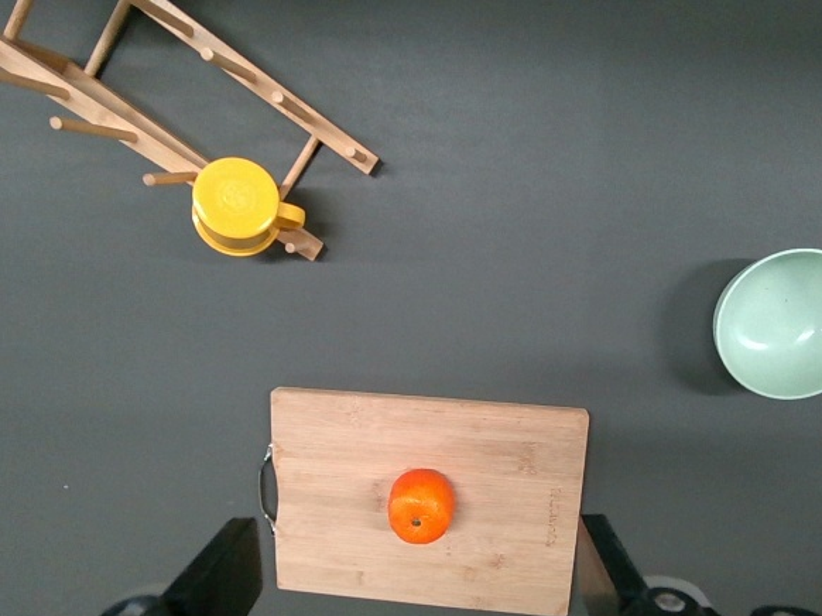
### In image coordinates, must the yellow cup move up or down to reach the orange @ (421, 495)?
Down

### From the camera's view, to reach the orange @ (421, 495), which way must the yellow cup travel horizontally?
Right

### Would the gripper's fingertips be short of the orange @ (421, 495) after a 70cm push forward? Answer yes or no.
No

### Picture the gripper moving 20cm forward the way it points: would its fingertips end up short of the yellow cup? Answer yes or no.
Yes

